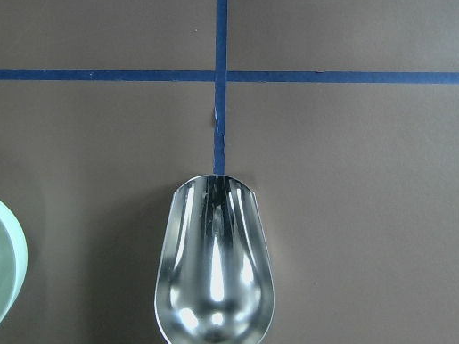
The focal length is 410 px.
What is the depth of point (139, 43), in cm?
37.8
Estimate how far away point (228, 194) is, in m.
0.362
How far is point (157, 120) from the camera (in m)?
0.377
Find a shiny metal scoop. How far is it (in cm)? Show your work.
Position in the image: (214, 295)
Endpoints: (160, 259), (268, 259)
Size in the image = 268 - 160 = 108 px
Real size: about 9.2 cm
Distance = focal length * real size / size in the image = 410 * 9.2 / 108 = 34.9 cm
